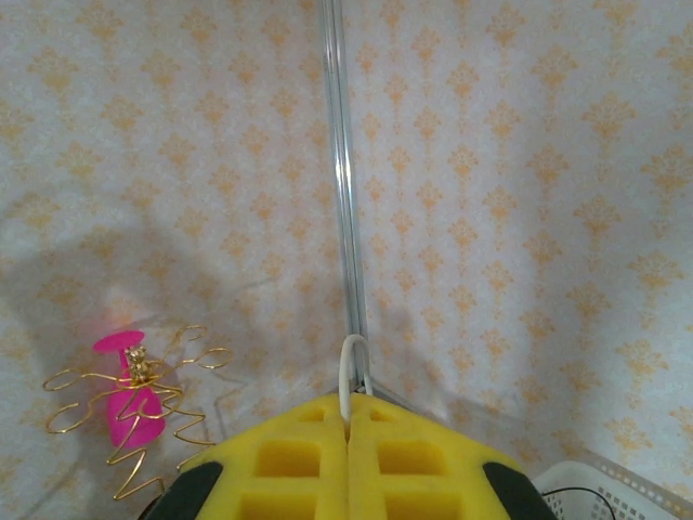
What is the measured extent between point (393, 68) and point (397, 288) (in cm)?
42.7

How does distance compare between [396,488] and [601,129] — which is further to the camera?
[601,129]

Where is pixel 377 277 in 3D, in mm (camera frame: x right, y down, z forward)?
(59, 47, 941)

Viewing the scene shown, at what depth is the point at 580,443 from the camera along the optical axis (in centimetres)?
65.1

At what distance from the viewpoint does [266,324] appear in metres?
0.877

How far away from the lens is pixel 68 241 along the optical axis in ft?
2.060

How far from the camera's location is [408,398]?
96.3 cm

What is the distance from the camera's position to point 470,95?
0.643 meters

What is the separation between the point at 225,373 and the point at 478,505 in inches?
33.52

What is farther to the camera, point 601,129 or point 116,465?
point 116,465

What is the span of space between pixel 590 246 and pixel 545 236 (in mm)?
64

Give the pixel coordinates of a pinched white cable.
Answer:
[344,379]

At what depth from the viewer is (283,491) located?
58 millimetres

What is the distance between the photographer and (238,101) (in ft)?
2.445

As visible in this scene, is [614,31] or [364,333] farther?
[364,333]

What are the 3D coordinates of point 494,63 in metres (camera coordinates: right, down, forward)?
(0.205, -0.276, 0.600)

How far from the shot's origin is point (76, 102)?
0.601 meters

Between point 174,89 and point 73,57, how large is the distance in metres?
0.139
